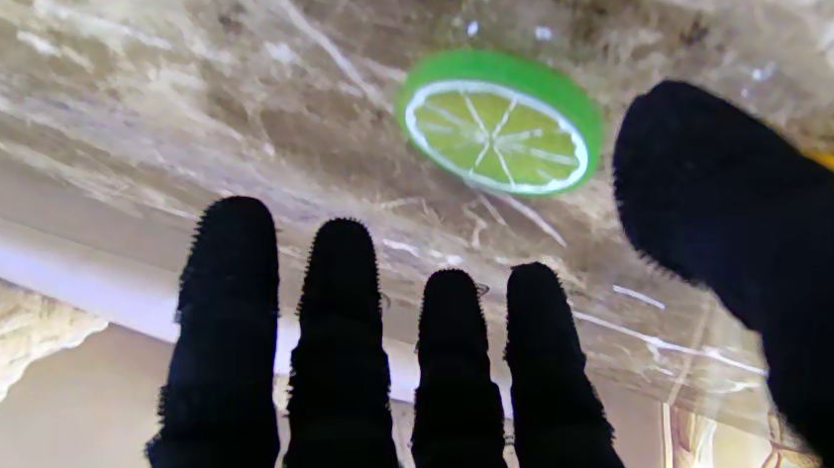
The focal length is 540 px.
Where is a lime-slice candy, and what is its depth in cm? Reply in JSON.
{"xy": [498, 117], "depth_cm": 12.6}
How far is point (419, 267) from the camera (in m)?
0.293
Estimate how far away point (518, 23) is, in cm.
10.9
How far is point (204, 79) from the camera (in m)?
0.180
